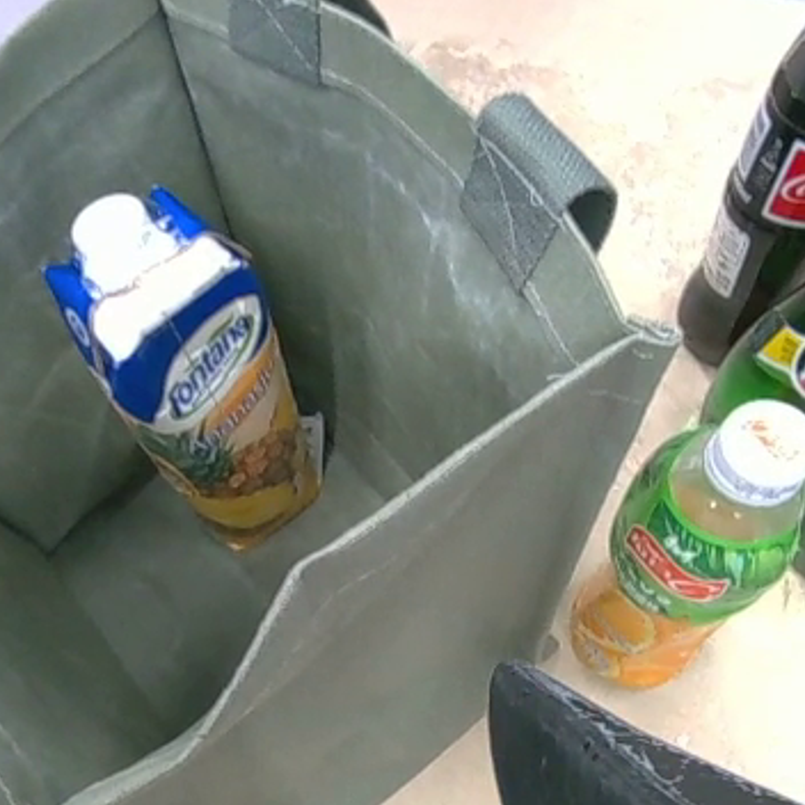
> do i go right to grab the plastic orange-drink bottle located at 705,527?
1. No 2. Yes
2
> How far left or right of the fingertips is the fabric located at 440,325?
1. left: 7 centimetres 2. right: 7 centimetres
2
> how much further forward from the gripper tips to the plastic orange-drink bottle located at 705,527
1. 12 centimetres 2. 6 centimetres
1
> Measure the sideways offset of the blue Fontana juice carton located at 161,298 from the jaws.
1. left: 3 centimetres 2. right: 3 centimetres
1
